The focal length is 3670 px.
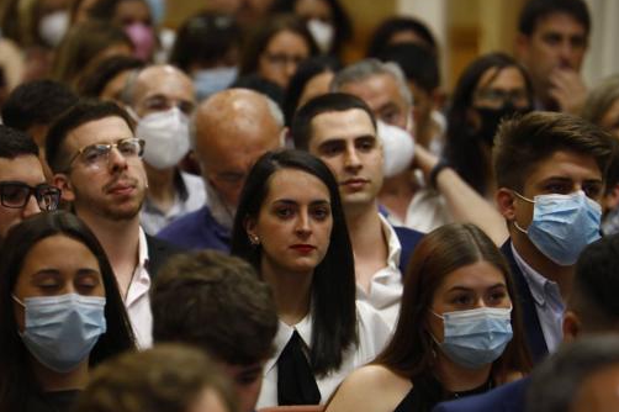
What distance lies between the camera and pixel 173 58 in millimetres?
18578

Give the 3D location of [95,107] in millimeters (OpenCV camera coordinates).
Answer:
(-741, -340, 12701)

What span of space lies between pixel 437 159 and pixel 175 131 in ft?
3.87

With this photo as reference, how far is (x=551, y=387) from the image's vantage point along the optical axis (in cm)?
723

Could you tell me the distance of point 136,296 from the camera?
39.2 ft

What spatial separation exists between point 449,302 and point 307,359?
1.19 meters

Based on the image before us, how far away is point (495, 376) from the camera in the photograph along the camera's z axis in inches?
405

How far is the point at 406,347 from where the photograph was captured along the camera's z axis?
1016 centimetres

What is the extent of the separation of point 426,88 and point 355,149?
4029 mm

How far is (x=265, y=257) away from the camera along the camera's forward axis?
38.5 ft

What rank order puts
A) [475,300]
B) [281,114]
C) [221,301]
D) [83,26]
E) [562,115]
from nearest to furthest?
[221,301], [475,300], [562,115], [281,114], [83,26]

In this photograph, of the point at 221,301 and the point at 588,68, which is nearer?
the point at 221,301

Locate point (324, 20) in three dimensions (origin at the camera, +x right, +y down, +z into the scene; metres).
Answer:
(0.09, -1.07, 21.18)

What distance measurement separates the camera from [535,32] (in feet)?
59.8

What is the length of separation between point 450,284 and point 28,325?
4.20ft

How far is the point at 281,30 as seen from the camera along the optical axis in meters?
18.2

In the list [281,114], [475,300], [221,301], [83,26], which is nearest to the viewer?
[221,301]

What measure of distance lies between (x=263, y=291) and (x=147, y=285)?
348 cm

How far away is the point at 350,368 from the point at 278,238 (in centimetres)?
57

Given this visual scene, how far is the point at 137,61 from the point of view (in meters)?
16.3

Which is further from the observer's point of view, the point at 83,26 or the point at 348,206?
the point at 83,26

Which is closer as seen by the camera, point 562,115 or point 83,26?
point 562,115

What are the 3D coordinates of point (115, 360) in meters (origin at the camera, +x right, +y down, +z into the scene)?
(-0.37, 0.30, 7.04)
